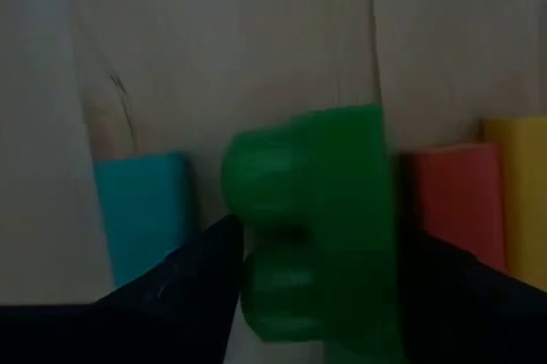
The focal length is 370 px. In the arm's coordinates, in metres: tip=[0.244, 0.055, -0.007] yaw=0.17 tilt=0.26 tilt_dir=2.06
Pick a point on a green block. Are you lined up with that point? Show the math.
Green block: at (312, 227)
Going straight down, the gripper lands at: (311, 229)
Gap right in the image ≈ 0.000 m
Gap up in the image ≈ 0.006 m
Image right, in the arm's axes = (cos(yaw), sin(yaw)) = (cos(0.17), sin(0.17)) = (0.986, 0.169)
Image up, in the arm's axes = (-sin(yaw), cos(yaw)) = (-0.169, 0.986)
Move = gap right * image right + gap up * image up = 0.000 * (0.986, 0.169) + 0.006 * (-0.169, 0.986) = (-0.001, 0.006) m
Goal = tip + move = (0.244, 0.055) + (-0.001, 0.006) = (0.243, 0.061) m
Length of the move = sqrt((-0.001)^2 + 0.006^2) = 0.006 m
Lined up (within 0.02 m)? 0.006 < 0.02, so yes
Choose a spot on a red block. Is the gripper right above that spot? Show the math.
Red block: at (459, 210)
Going straight down, the gripper lands at: (311, 229)
Gap right in the image ≈ 0.039 m
Gap up in the image ≈ 0.008 m
Image right, in the arm's axes = (cos(yaw), sin(yaw)) = (cos(0.17), sin(0.17)) = (0.986, 0.169)
Image up, in the arm's axes = (-sin(yaw), cos(yaw)) = (-0.169, 0.986)
Move = gap right * image right + gap up * image up = 0.039 * (0.986, 0.169) + 0.008 * (-0.169, 0.986) = (0.037, 0.014) m
Goal = tip + move = (0.244, 0.055) + (0.037, 0.014) = (0.281, 0.069) m
Length of the move = sqrt(0.037^2 + 0.014^2) = 0.040 m
Lined up (within 0.02 m)? 0.040 >= 0.02, so no
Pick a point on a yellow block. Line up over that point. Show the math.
Yellow block: at (544, 198)
Going straight down, the gripper lands at: (311, 229)
Gap right in the image ≈ 0.063 m
Gap up in the image ≈ 0.011 m
Image right, in the arm's axes = (cos(yaw), sin(yaw)) = (cos(0.17), sin(0.17)) = (0.986, 0.169)
Image up, in the arm's axes = (-sin(yaw), cos(yaw)) = (-0.169, 0.986)
Move = gap right * image right + gap up * image up = 0.063 * (0.986, 0.169) + 0.011 * (-0.169, 0.986) = (0.060, 0.021) m
Goal = tip + move = (0.244, 0.055) + (0.060, 0.021) = (0.304, 0.076) m
Length of the move = sqrt(0.060^2 + 0.021^2) = 0.064 m
Lined up before the move (within 0.02 m)? 0.064 >= 0.02, so no
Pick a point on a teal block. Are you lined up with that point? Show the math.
Teal block: at (144, 215)
Going straight down, the gripper lands at: (311, 229)
Gap right in the image ≈ -0.047 m
Gap up in the image ≈ 0.005 m
Image right, in the arm's axes = (cos(yaw), sin(yaw)) = (cos(0.17), sin(0.17)) = (0.986, 0.169)
Image up, in the arm's axes = (-sin(yaw), cos(yaw)) = (-0.169, 0.986)
Move = gap right * image right + gap up * image up = -0.047 * (0.986, 0.169) + 0.005 * (-0.169, 0.986) = (-0.047, -0.003) m
Goal = tip + move = (0.244, 0.055) + (-0.047, -0.003) = (0.197, 0.052) m
Length of the move = sqrt((-0.047)^2 + (-0.003)^2) = 0.047 m
Lined up (within 0.02 m)? 0.047 >= 0.02, so no
